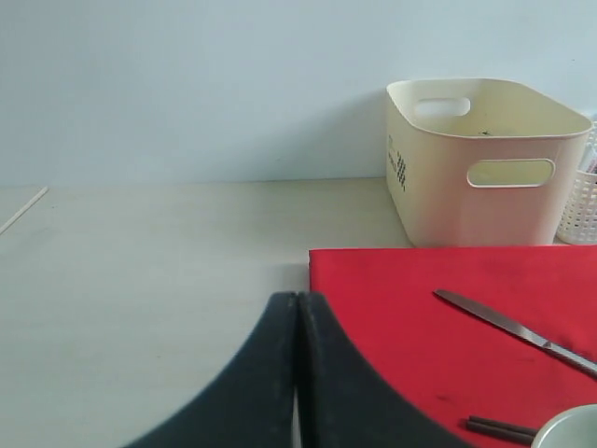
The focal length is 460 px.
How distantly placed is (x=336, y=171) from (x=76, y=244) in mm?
337

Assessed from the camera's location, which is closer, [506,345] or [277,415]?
[277,415]

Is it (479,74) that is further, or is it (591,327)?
(479,74)

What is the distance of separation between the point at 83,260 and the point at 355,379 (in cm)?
47.0

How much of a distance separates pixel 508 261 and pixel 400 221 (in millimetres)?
132

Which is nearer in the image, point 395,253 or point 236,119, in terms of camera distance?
point 395,253

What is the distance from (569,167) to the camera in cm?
38.8

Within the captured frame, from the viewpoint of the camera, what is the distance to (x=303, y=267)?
453mm

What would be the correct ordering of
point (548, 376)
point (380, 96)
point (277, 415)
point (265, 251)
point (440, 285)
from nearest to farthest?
point (277, 415), point (548, 376), point (440, 285), point (265, 251), point (380, 96)

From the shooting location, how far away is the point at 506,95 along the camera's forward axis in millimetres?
567

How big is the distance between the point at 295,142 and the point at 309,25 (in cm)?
14.8

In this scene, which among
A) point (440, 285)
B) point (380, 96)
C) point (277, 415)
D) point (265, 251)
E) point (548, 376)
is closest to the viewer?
point (277, 415)

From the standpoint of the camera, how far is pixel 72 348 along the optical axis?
0.37m

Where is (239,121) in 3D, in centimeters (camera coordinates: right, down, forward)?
(-7.6, -10.8, 60.6)

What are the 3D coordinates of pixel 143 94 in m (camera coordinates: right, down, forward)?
(-0.196, -0.138, 0.589)

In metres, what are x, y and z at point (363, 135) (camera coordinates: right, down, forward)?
(0.089, -0.090, 0.615)

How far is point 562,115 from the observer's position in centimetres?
44.4

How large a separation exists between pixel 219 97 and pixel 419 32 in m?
0.26

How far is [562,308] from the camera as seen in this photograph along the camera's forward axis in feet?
1.20

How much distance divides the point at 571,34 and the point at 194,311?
537 mm

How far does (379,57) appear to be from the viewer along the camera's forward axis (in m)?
0.57

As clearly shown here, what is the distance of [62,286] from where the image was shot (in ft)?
1.46

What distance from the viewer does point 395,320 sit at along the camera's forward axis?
0.36 meters
